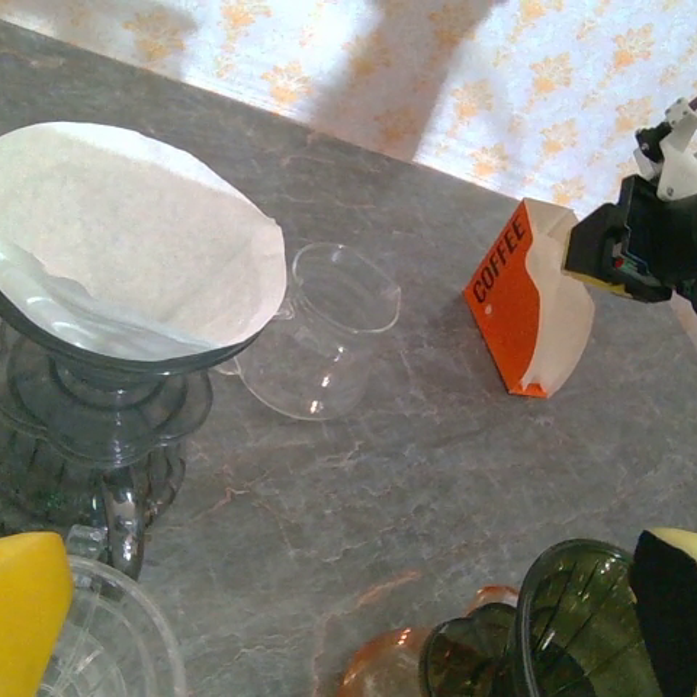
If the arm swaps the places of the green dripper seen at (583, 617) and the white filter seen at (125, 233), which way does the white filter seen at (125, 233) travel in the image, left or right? right
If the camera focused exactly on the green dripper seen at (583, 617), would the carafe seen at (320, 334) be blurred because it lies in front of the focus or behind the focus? behind the focus
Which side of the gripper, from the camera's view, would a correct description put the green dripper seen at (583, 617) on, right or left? right
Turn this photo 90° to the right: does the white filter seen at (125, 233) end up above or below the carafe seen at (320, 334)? above
